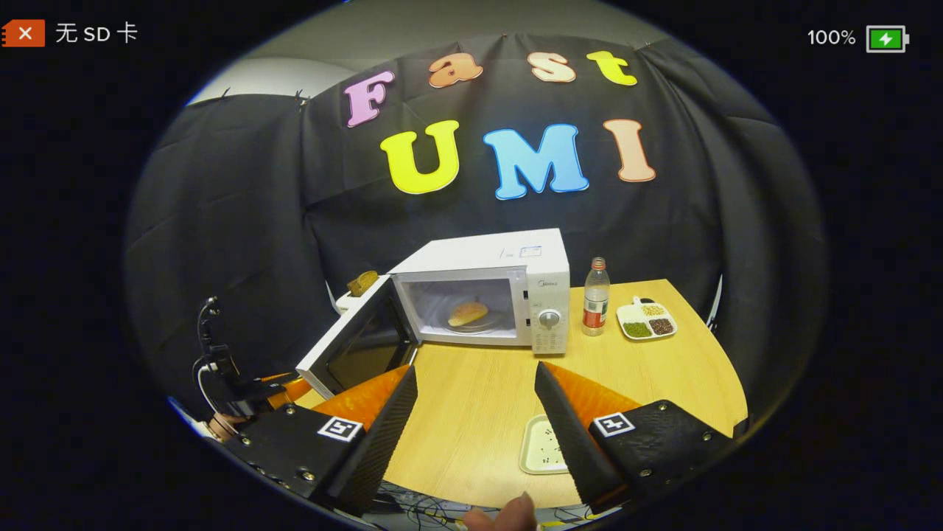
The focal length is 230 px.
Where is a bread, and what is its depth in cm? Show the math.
Position in the image: (468, 313)
Edges: (448, 321), (485, 305)
Span in the image = sqrt((485 - 448)^2 + (321 - 305)^2) = 40 px
Actual span ≈ 11.7 cm
Distance = focal length * actual span / span in the image = 230 * 11.7 / 40 = 67.3 cm
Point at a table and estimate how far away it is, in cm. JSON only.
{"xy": [471, 398], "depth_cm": 41.2}
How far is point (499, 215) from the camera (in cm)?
80.7
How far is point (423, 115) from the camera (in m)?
0.70
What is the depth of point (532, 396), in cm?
39.0
